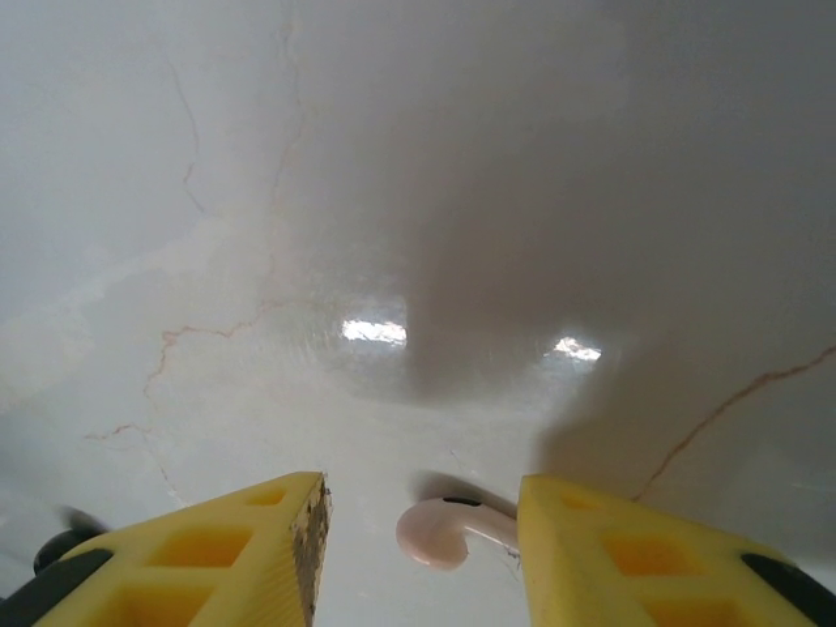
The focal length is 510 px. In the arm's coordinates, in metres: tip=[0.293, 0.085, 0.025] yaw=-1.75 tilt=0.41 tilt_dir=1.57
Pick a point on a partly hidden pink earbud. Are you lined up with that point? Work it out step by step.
Partly hidden pink earbud: at (438, 533)
Where the gripper would land: (446, 451)
Offset right in the picture ≈ 0.002 m
Offset up in the picture ≈ -0.015 m
Picture right, in the arm's axes = (cos(yaw), sin(yaw)) = (cos(-1.75), sin(-1.75)) = (-0.178, -0.984)
Picture up, in the arm's axes = (-sin(yaw), cos(yaw)) = (0.984, -0.178)
Move = offset right × picture right + offset up × picture up = 0.002 × (-0.178, -0.984) + (-0.015) × (0.984, -0.178) = (-0.015, 0.001) m
New position = tip + move = (0.293, 0.085) + (-0.015, 0.001) = (0.278, 0.086) m
Distance to move = √((-0.015)² + 0.001²) = 0.015 m
Lined up (within 0.02 m)? 0.015 < 0.02, so yes
